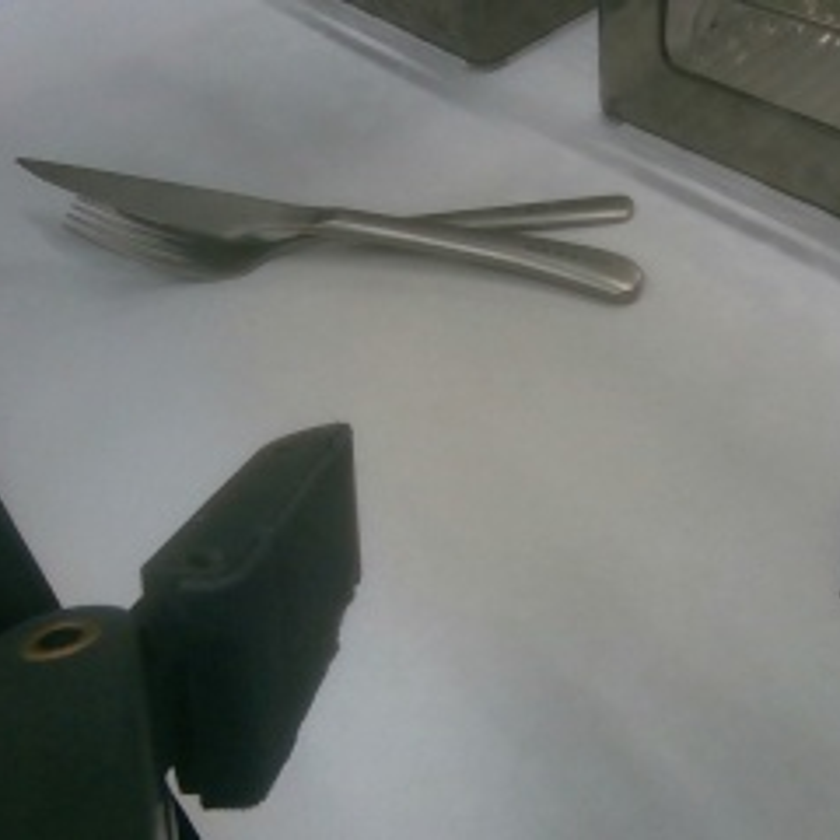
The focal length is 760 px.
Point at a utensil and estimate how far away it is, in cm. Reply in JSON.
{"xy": [218, 215], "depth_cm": 26.5}
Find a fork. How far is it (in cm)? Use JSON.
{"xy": [187, 253], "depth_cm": 27.1}
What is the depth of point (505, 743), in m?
0.166
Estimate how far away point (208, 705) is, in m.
0.067
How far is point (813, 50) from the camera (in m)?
0.225
